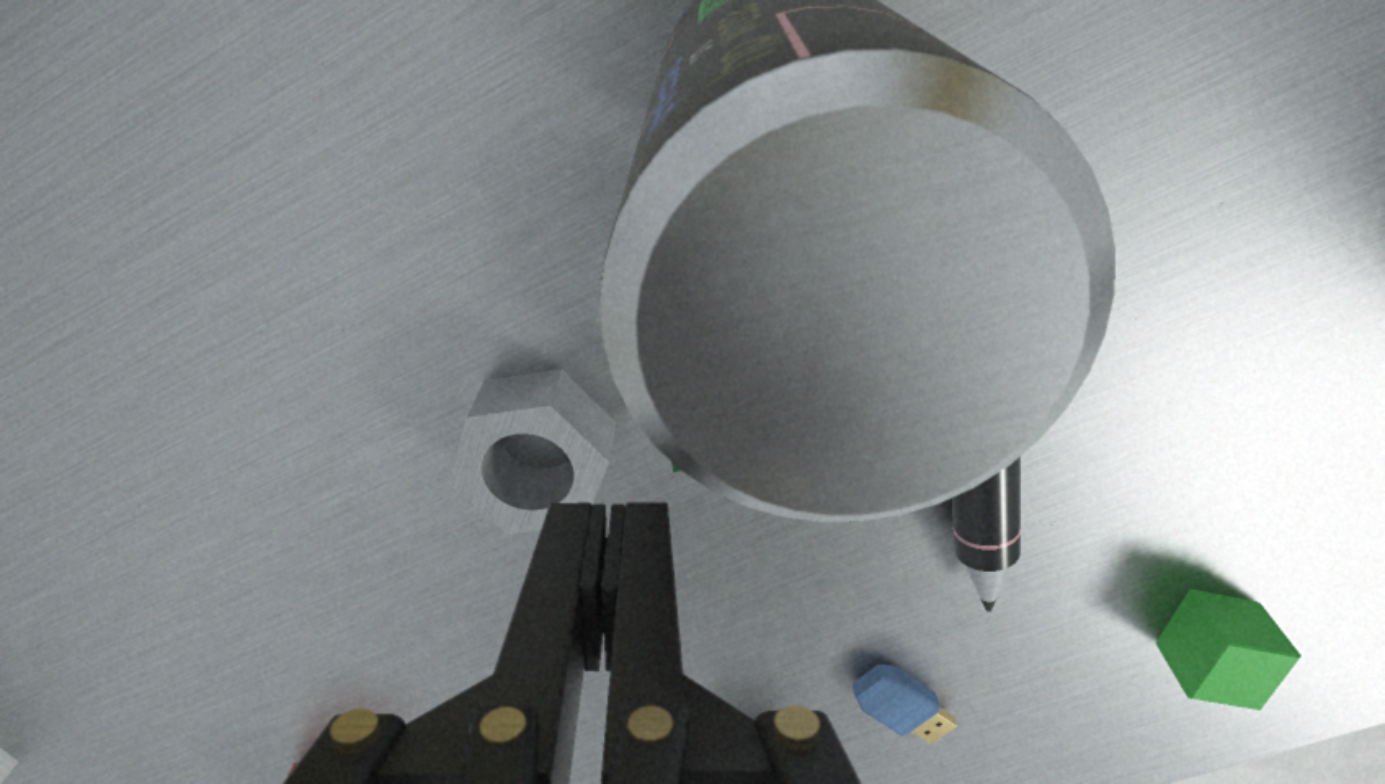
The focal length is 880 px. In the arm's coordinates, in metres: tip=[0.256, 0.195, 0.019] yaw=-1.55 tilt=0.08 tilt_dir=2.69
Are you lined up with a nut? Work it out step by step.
Nut: pixel (520, 482)
Where the gripper would land: (650, 280)
Offset right in the image ≈ -0.037 m
Offset up in the image ≈ -0.058 m
Image right, in the arm's axes = (cos(yaw), sin(yaw)) = (cos(-1.55), sin(-1.55)) = (0.021, -1.000)
Image up, in the arm's axes = (-sin(yaw), cos(yaw)) = (1.000, 0.021)
Move = offset right × image right + offset up × image up = -0.037 × (0.021, -1.000) + (-0.058) × (1.000, 0.021) = (-0.059, 0.036) m
New position = tip + move = (0.256, 0.195) + (-0.059, 0.036) = (0.197, 0.231) m
Distance to move = √((-0.059)² + 0.036²) = 0.069 m
Lined up (within 0.02 m)? 0.069 ≥ 0.02, so no
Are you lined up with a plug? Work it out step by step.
Plug: pixel (902, 703)
Where the gripper would land: (650, 280)
Offset right in the image ≈ 0.082 m
Offset up in the image ≈ -0.145 m
Image right, in the arm's axes = (cos(yaw), sin(yaw)) = (cos(-1.55), sin(-1.55)) = (0.021, -1.000)
Image up, in the arm's axes = (-sin(yaw), cos(yaw)) = (1.000, 0.021)
Move = offset right × image right + offset up × image up = 0.082 × (0.021, -1.000) + (-0.145) × (1.000, 0.021) = (-0.143, -0.085) m
New position = tip + move = (0.256, 0.195) + (-0.143, -0.085) = (0.113, 0.110) m
Distance to move = √((-0.143)² + (-0.085)²) = 0.166 m
Lined up (within 0.02 m)? 0.166 ≥ 0.02, so no
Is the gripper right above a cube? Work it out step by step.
Cube: pixel (1227, 650)
Where the gripper would land: (650, 280)
Offset right in the image ≈ 0.169 m
Offset up in the image ≈ -0.104 m
Image right, in the arm's axes = (cos(yaw), sin(yaw)) = (cos(-1.55), sin(-1.55)) = (0.021, -1.000)
Image up, in the arm's axes = (-sin(yaw), cos(yaw)) = (1.000, 0.021)
Move = offset right × image right + offset up × image up = 0.169 × (0.021, -1.000) + (-0.104) × (1.000, 0.021) = (-0.100, -0.171) m
New position = tip + move = (0.256, 0.195) + (-0.100, -0.171) = (0.156, 0.024) m
Distance to move = √((-0.100)² + (-0.171)²) = 0.198 m
Lined up (within 0.02 m)? 0.198 ≥ 0.02, so no
